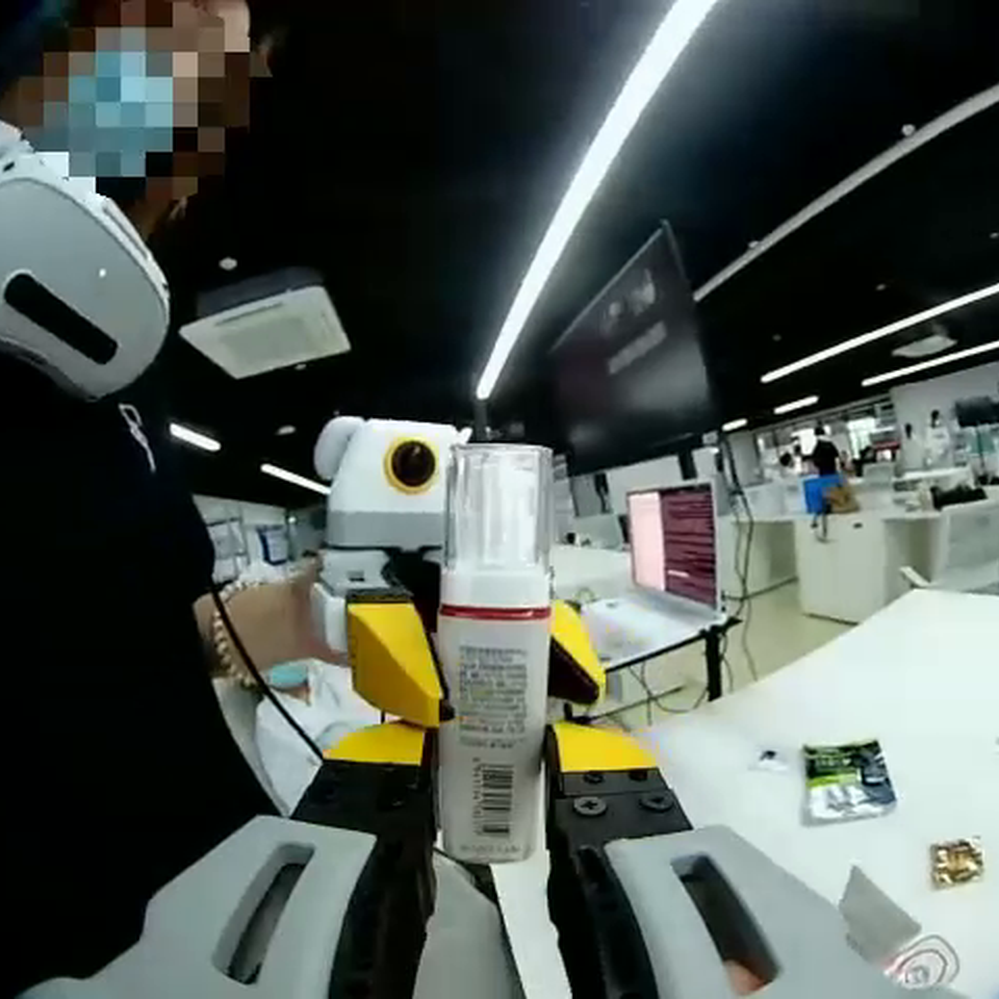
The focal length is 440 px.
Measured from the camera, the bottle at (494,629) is 0.099 metres away.
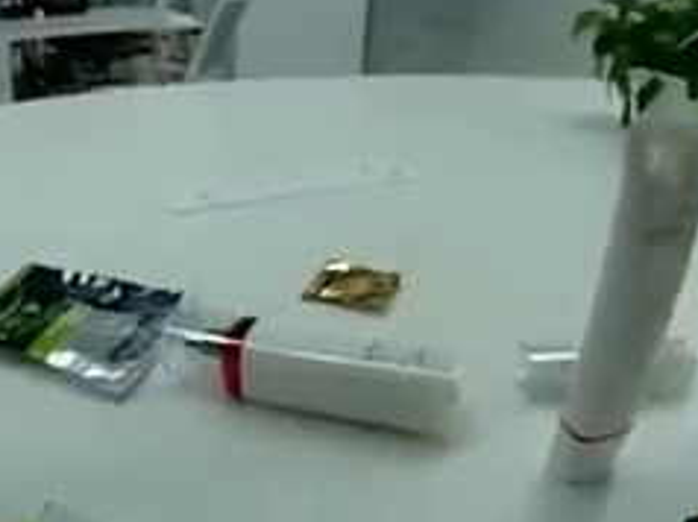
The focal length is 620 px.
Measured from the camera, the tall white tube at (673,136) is 0.226 metres away.
